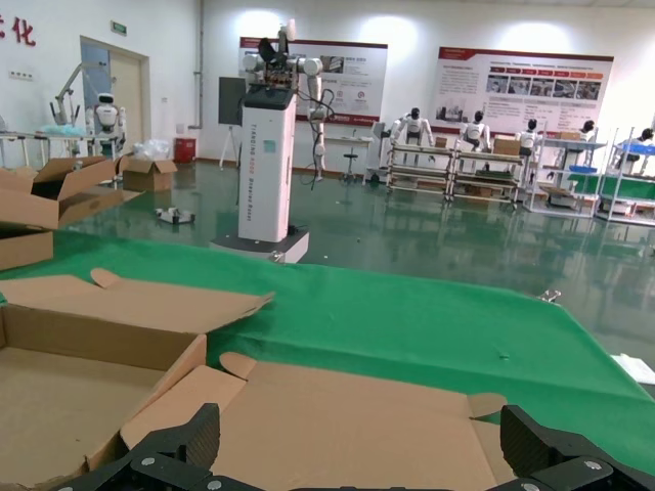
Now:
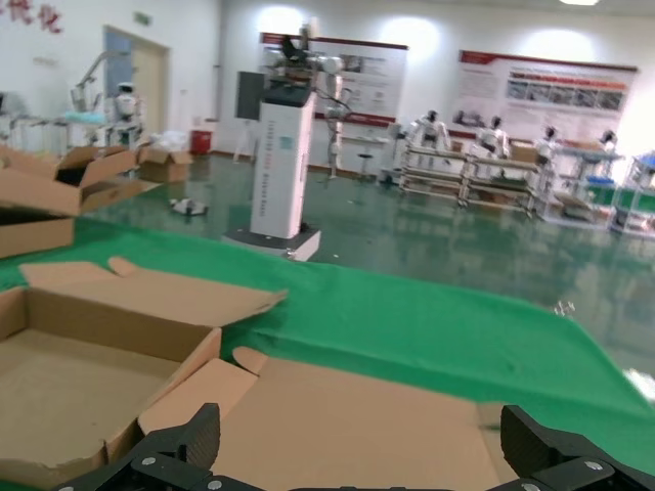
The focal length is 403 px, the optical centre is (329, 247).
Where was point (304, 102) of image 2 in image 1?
[286, 105]
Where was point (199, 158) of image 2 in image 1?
[183, 165]
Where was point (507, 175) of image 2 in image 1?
[492, 168]
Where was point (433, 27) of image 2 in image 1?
[411, 25]
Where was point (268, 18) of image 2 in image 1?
[246, 23]
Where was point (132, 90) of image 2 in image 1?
[112, 100]
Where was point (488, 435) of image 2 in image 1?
[479, 426]
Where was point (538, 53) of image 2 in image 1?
[516, 47]
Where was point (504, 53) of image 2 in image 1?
[482, 48]
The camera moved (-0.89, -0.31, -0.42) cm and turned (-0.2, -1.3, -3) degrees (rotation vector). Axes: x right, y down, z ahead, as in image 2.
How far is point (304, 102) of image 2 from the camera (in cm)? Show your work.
Same point in image 1: (286, 105)
Lens distortion: small
With the camera's turn undone = (286, 105) rotated by (0.2, 1.3, 3) degrees = (303, 102)
Disparity in x = 303 - 304 = -1 px, too small to triangulate
Estimated depth ≈ 241.0 cm
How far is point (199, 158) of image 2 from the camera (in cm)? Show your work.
Same point in image 1: (183, 165)
Lens distortion: small
With the camera's turn undone = (183, 165) rotated by (0.2, 1.3, 3) degrees = (198, 157)
Disparity in x = 198 - 199 = -1 px, too small to triangulate
Estimated depth ≈ 738.3 cm
